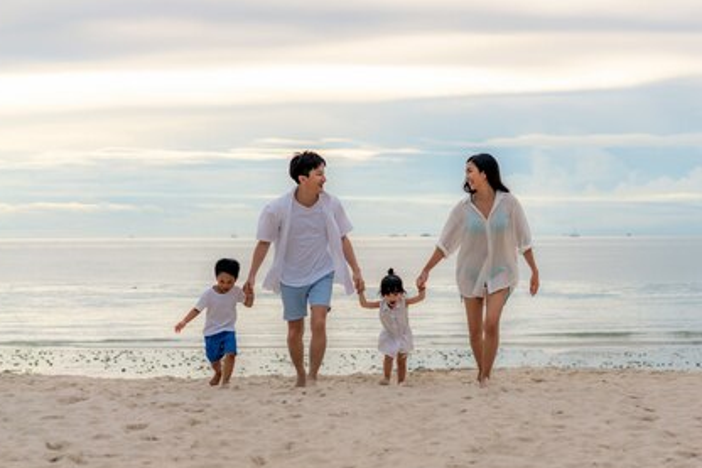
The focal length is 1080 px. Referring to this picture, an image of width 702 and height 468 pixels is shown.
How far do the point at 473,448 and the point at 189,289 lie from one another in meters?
45.4

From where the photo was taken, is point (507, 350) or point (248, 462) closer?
point (248, 462)

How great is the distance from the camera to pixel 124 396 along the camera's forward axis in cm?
1171

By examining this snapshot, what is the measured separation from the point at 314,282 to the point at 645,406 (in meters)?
3.71

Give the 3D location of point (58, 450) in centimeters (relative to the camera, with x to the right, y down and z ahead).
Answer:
(-242, 179, 906)

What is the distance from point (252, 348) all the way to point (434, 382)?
10.5 meters

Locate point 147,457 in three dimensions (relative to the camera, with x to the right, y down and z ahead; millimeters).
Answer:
(-1643, 1803, 8821)

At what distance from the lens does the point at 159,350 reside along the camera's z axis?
74.3 feet

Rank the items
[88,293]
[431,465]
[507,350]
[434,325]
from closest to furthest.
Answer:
1. [431,465]
2. [507,350]
3. [434,325]
4. [88,293]

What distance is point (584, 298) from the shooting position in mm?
43951

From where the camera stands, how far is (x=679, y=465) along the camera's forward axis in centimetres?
840

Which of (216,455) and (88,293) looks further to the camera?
(88,293)

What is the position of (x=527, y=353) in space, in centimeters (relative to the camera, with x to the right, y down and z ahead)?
(358, 243, 2173)

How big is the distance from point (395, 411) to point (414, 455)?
74.4 inches

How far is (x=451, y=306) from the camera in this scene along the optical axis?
1432 inches

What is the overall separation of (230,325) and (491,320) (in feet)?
9.90

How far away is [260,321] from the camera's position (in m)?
31.2

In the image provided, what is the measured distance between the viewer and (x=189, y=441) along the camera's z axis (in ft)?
30.5

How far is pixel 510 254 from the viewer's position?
11734 mm

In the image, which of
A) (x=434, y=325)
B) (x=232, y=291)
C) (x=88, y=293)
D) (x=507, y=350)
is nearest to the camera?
(x=232, y=291)

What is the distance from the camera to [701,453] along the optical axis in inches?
344

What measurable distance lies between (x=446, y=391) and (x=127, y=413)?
347 centimetres

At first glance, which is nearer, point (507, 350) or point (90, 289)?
point (507, 350)
